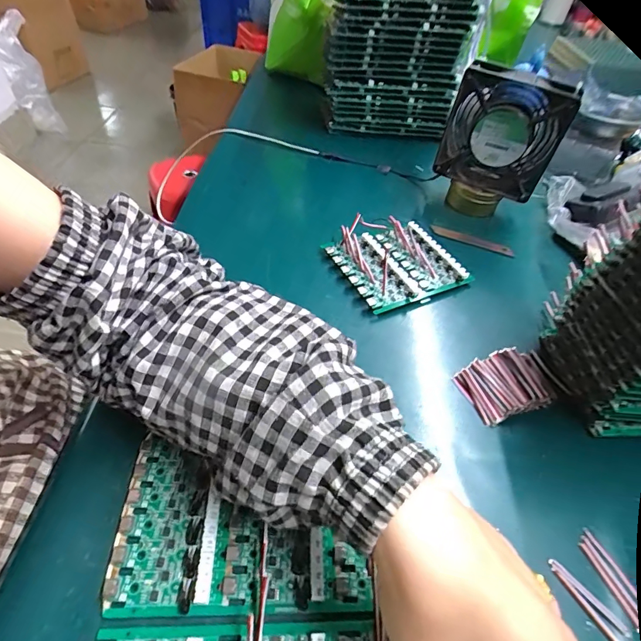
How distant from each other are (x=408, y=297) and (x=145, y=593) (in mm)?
299

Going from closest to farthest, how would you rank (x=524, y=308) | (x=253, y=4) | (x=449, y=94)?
1. (x=524, y=308)
2. (x=449, y=94)
3. (x=253, y=4)

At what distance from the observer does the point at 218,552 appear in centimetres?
24.4

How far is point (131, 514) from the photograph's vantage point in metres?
0.252

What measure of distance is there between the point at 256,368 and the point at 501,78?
0.398m

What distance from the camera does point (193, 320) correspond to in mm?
228

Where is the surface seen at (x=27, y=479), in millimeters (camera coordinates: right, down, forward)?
(-190, 103, 271)

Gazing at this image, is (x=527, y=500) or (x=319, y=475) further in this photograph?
(x=527, y=500)

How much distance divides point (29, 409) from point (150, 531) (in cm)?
14.6

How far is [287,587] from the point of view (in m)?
0.236

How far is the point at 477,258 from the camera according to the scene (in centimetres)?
45.5

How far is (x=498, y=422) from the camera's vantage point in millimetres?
322

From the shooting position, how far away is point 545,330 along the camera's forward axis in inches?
15.06

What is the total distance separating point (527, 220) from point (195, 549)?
19.80 inches

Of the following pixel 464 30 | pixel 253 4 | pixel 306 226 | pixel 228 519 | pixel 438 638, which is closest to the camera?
pixel 438 638

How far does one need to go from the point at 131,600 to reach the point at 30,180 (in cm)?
22.9

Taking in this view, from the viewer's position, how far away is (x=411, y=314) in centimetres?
39.6

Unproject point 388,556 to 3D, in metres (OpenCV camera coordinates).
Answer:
(0.027, 0.095, 0.168)

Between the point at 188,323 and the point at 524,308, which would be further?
the point at 524,308

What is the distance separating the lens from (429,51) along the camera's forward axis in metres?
0.521

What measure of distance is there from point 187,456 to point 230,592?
0.277 ft

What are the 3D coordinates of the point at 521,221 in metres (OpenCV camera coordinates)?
(0.250, -0.123, 0.518)

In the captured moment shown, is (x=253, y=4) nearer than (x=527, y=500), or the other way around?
(x=527, y=500)
